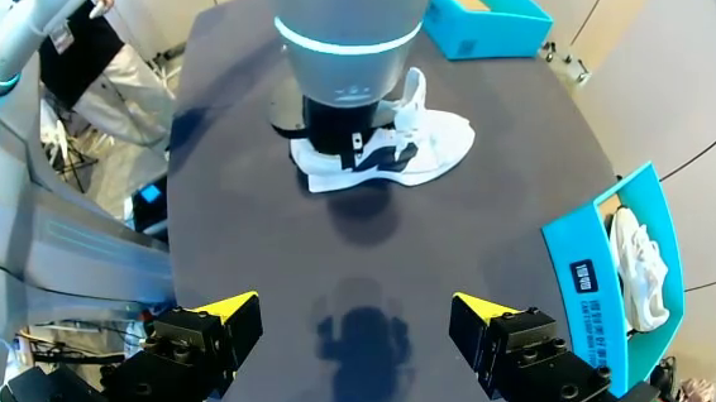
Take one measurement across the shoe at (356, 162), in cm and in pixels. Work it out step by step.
Physical size ≈ 24.9 cm
Edges: (310, 191), (443, 111)
Size in the image = √((443 − 310)² + (191 − 111)²) = 155 px
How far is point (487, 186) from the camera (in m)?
0.420
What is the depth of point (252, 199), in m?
0.420
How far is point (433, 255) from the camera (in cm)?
38.5
